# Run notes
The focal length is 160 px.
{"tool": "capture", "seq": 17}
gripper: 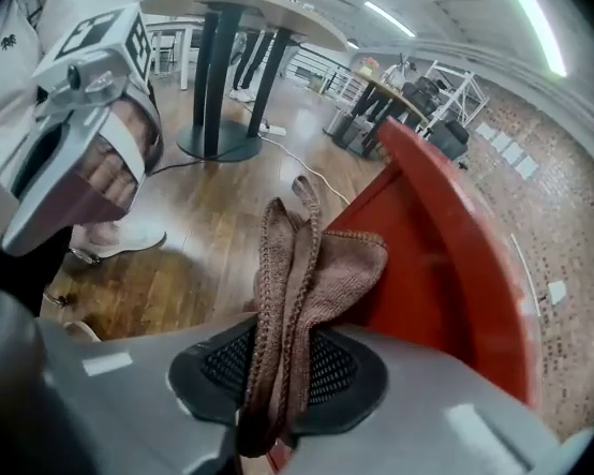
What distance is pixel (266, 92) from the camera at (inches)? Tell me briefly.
Depth: 28.6 inches.

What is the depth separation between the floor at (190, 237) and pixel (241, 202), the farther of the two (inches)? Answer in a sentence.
That's about 6.5 inches.

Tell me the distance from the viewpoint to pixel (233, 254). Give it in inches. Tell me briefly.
Depth: 21.3 inches.

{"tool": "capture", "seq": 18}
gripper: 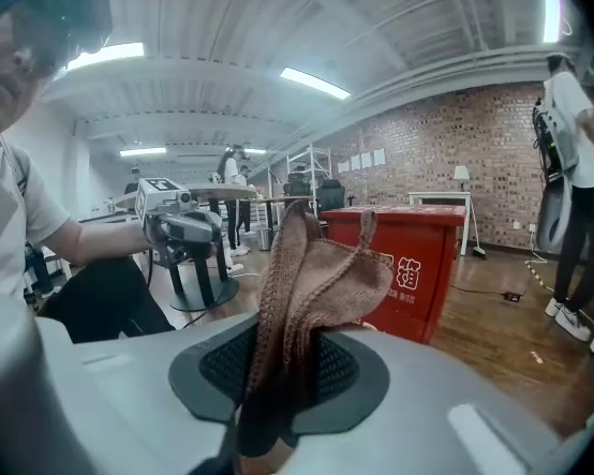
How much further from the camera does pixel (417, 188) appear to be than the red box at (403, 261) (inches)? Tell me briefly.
73.0 inches more distance.

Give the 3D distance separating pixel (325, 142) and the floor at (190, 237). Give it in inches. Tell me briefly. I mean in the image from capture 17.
Close to 55.3 inches.

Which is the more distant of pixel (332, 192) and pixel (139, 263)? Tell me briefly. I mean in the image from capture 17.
pixel (332, 192)

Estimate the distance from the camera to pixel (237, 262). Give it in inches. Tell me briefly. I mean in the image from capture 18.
Roughly 67.4 inches.

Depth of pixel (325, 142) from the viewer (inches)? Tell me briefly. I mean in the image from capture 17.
54.2 inches, roughly.

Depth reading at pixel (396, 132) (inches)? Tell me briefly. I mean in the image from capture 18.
About 86.6 inches from the camera.

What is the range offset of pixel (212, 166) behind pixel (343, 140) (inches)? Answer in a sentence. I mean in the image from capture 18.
Pixel (212, 166) is 80.1 inches farther back.

